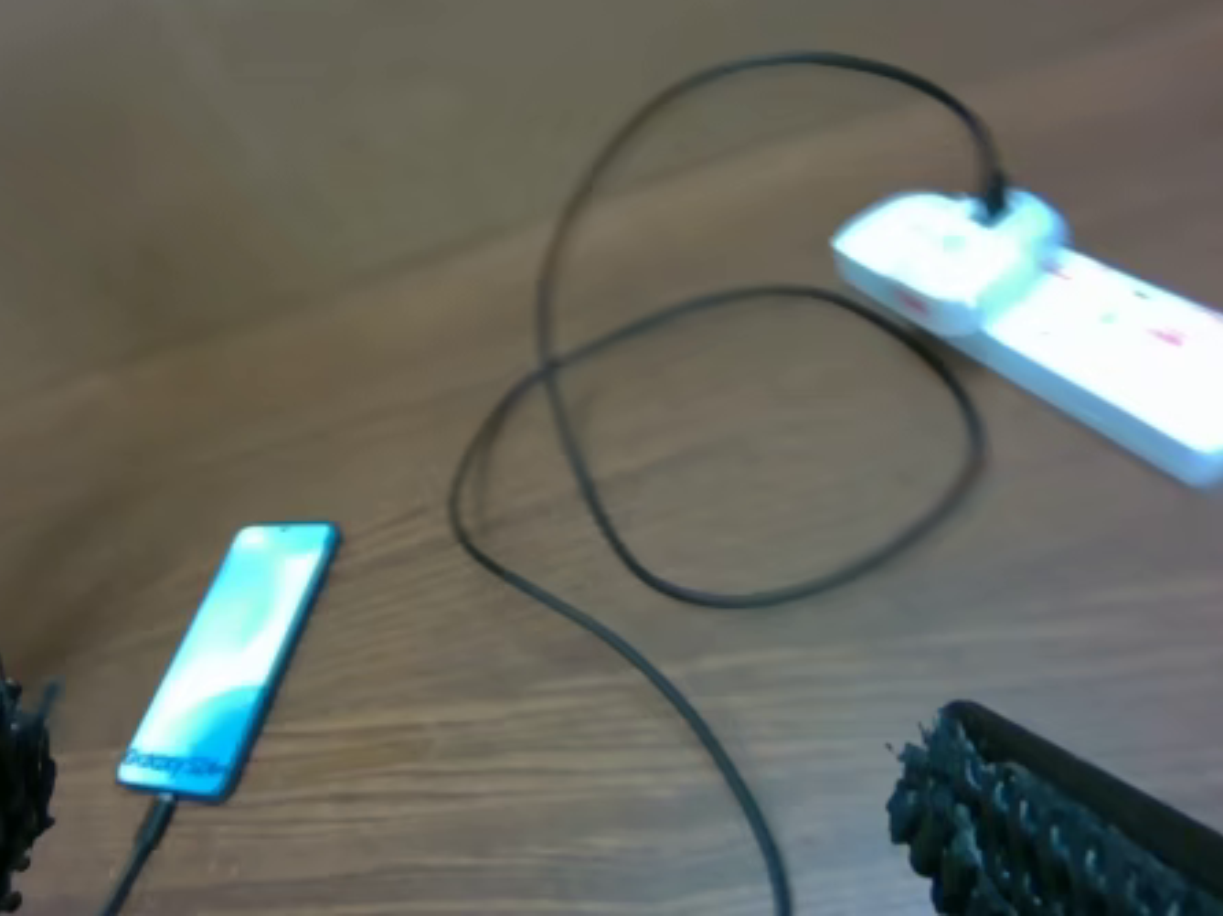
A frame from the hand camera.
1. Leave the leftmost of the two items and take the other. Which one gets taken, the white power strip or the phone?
The white power strip.
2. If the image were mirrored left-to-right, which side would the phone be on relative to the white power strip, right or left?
Right.
